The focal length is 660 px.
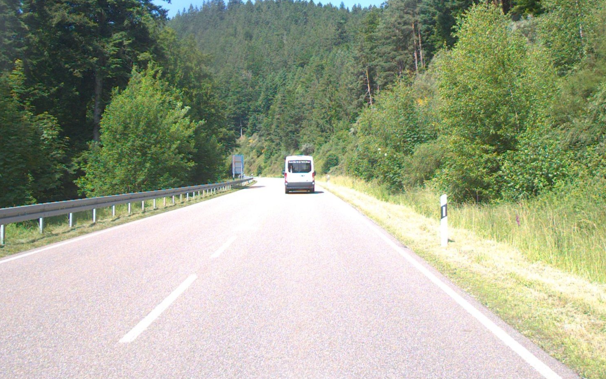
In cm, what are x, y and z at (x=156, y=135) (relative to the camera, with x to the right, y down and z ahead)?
(-934, -329, 4250)

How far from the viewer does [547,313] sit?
7.33 m

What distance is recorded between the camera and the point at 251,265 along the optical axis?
10863mm

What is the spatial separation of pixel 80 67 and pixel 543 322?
145 ft

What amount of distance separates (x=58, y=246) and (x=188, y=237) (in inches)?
117

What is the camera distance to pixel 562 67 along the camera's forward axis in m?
22.0

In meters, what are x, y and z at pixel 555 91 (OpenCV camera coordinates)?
(8.08, -2.99, 20.89)

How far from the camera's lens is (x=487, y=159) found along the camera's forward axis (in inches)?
786

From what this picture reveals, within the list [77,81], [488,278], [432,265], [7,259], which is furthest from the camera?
[77,81]

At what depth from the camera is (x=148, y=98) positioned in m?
41.7

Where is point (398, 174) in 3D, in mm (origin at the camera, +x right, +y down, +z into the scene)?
(5043, -769, 34817)

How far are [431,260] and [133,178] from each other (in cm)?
3106

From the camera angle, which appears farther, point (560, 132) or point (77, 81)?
point (77, 81)

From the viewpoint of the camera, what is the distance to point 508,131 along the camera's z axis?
1921 centimetres

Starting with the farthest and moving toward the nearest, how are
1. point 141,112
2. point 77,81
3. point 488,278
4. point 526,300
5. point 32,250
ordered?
1. point 77,81
2. point 141,112
3. point 32,250
4. point 488,278
5. point 526,300

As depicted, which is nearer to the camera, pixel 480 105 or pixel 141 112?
pixel 480 105

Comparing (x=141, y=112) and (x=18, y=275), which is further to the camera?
(x=141, y=112)

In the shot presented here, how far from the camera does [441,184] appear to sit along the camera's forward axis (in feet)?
91.9

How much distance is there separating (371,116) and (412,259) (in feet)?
89.5

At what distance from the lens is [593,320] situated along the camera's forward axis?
22.5 ft

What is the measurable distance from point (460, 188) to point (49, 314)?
16878 millimetres

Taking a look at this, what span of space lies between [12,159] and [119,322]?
17352 millimetres

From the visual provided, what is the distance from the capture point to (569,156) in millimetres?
16921
